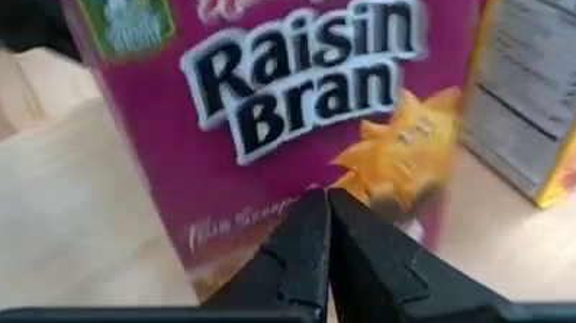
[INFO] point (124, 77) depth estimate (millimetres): 77
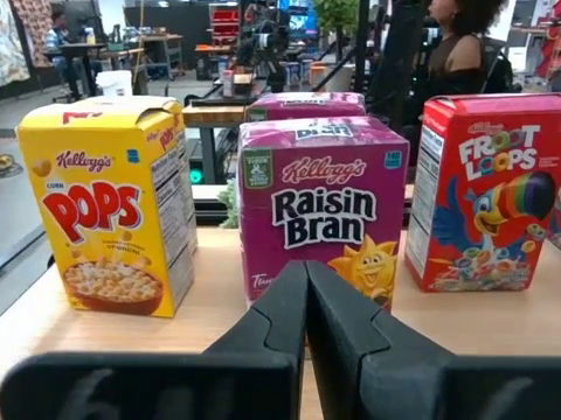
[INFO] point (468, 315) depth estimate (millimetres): 240
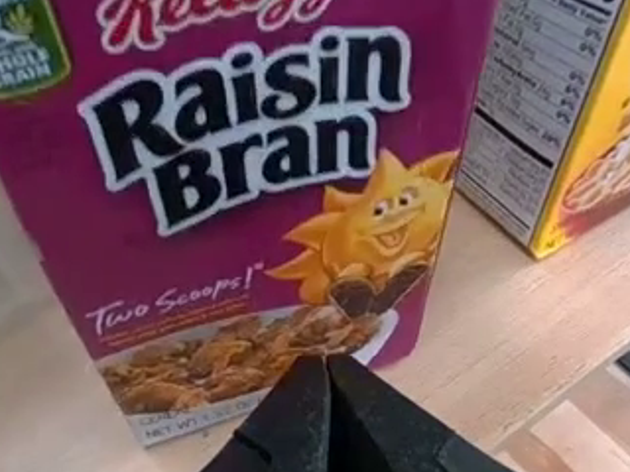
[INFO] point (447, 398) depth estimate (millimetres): 160
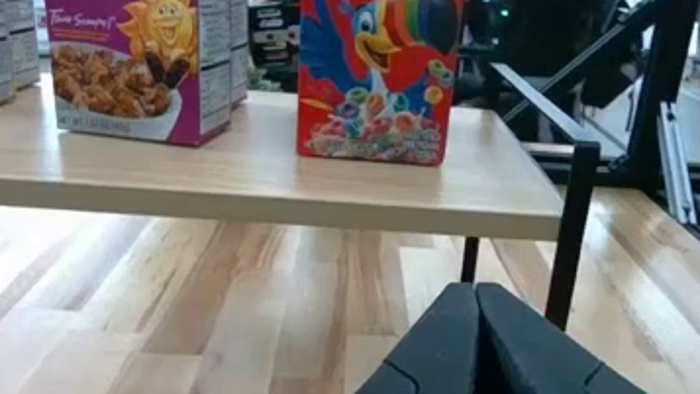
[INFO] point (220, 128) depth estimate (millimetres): 348
